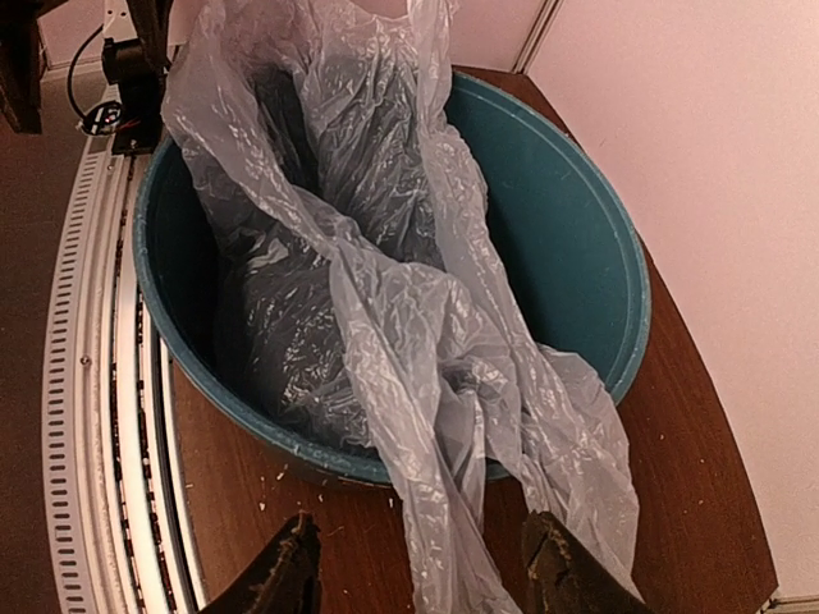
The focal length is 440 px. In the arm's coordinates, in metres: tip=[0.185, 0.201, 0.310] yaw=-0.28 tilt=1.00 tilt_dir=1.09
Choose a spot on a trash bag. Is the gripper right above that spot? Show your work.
Trash bag: pixel (374, 326)
Spot straight below the gripper: (407, 538)
Error right in the image ≈ -0.011 m
Error up in the image ≈ 0.058 m
Image right, in the arm's axes = (cos(yaw), sin(yaw)) = (cos(-0.28), sin(-0.28)) = (0.961, -0.276)
Image up, in the arm's axes = (-sin(yaw), cos(yaw)) = (0.276, 0.961)
Move = error right × image right + error up × image up = -0.011 × (0.961, -0.276) + 0.058 × (0.276, 0.961) = (0.005, 0.059) m
Target = tip + move = (0.185, 0.201) + (0.005, 0.059) = (0.190, 0.260) m
Length of the move = √(0.005² + 0.059²) = 0.059 m
Lined up (within 0.02 m)? 0.059 ≥ 0.02, so no
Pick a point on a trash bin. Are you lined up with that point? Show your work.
Trash bin: pixel (561, 230)
Spot straight below the gripper: (407, 538)
Error right in the image ≈ 0.113 m
Error up in the image ≈ 0.175 m
Image right, in the arm's axes = (cos(yaw), sin(yaw)) = (cos(-0.28), sin(-0.28)) = (0.961, -0.276)
Image up, in the arm's axes = (-sin(yaw), cos(yaw)) = (0.276, 0.961)
Move = error right × image right + error up × image up = 0.113 × (0.961, -0.276) + 0.175 × (0.276, 0.961) = (0.157, 0.137) m
Target = tip + move = (0.185, 0.201) + (0.157, 0.137) = (0.342, 0.338) m
Length of the move = √(0.157² + 0.137²) = 0.208 m
Lined up (within 0.02 m)? 0.208 ≥ 0.02, so no
